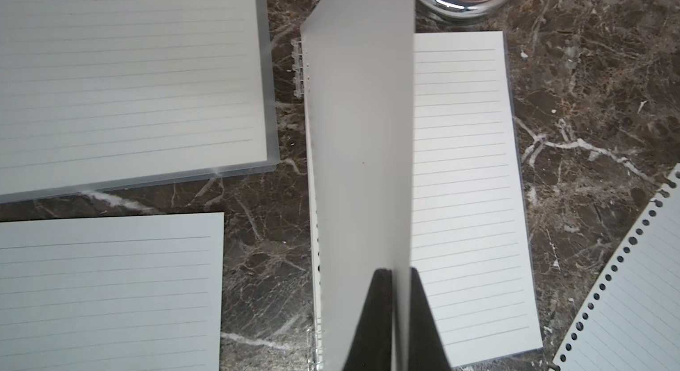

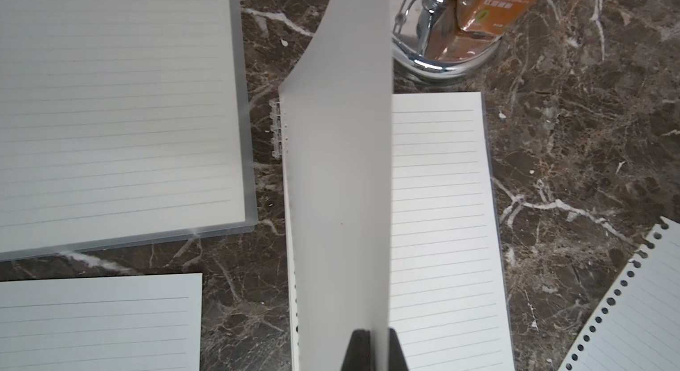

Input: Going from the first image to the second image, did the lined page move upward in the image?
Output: no
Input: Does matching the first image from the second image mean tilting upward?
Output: no
